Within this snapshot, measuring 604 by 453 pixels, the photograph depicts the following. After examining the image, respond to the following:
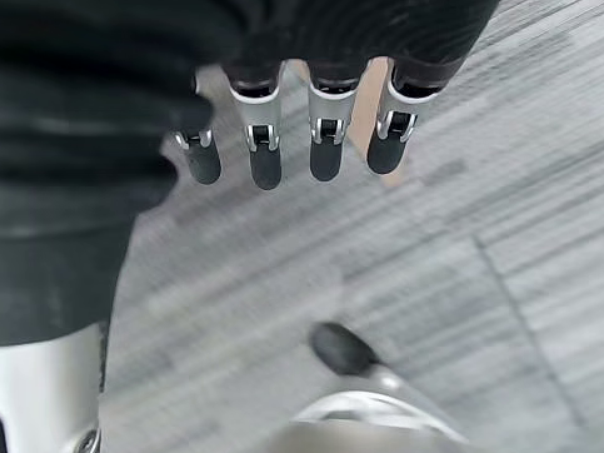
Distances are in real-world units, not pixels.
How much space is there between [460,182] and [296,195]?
0.237m

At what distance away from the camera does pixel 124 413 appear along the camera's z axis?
0.603 meters

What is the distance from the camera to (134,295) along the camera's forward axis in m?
0.634

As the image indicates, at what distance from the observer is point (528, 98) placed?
63.4 centimetres

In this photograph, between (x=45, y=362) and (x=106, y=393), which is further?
(x=106, y=393)

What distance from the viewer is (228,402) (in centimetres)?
59.2

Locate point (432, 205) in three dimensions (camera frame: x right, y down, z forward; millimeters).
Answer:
(187, -28, 616)

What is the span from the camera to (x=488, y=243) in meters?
0.602

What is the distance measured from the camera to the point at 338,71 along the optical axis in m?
0.128

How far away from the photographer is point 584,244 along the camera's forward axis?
0.593 metres

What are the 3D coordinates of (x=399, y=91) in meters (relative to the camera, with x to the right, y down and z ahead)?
(0.031, -0.044, 0.142)

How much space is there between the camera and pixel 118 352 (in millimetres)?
621

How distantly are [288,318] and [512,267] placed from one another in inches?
12.73

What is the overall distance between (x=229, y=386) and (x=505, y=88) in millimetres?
607

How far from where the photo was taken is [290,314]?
23.89 inches

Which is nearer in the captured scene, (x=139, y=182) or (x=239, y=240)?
(x=139, y=182)

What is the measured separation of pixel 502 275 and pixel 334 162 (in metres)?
0.483

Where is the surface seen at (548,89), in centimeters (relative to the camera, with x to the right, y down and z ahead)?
(34.5, -19.1, 63.4)

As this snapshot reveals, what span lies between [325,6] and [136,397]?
68.1 centimetres

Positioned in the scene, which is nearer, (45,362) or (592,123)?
(45,362)
